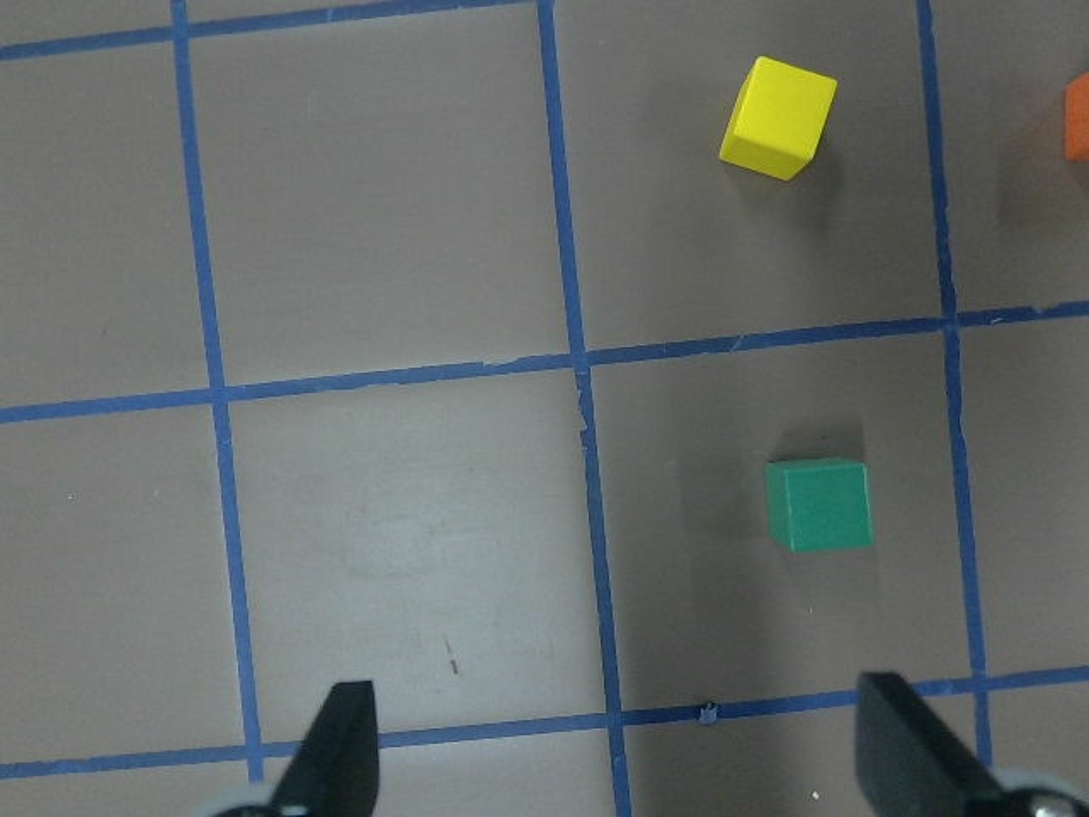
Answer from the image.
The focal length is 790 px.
I'm about to grab the green block. How wide is it? Measure in millimetres. Digits only. 61
